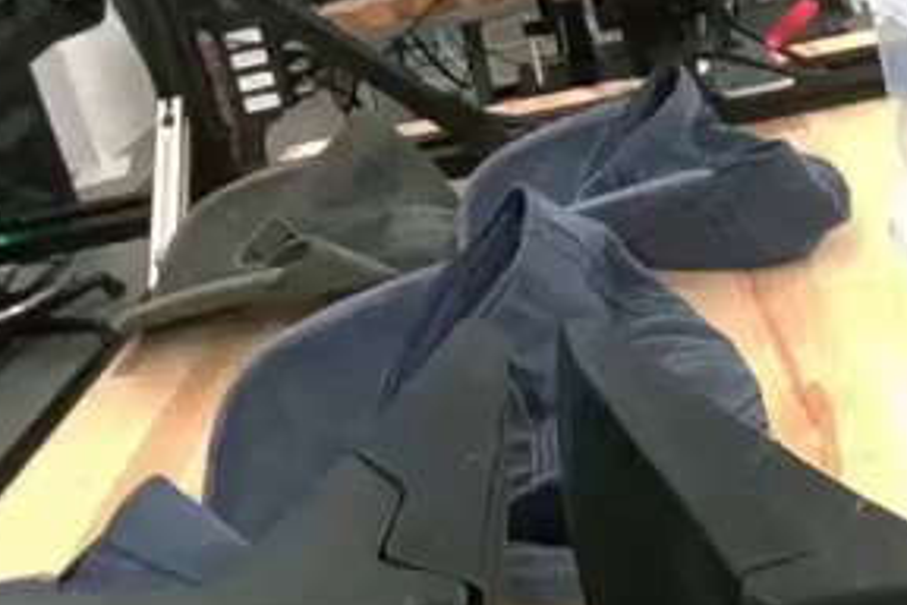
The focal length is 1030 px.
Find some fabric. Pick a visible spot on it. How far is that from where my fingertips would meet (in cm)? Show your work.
Where the fingertips would meet: pixel (548, 381), depth ≈ 10.9 cm
Fabric: pixel (710, 193), depth ≈ 52.7 cm
Ahead = object depth - fingertip depth = 52.7 - 10.9 = 41.8 cm
Right of the fingertips ≈ 12.3 cm
Down from the fingertips ≈ -2.5 cm
Total distance = sqrt(ahead^2 + right^2 + down^2) = sqrt(41.8^2 + 12.3^2 + (-2.5)^2) = 43.6 cm
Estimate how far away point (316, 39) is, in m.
0.785
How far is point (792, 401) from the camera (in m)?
0.422
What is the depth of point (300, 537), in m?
0.063
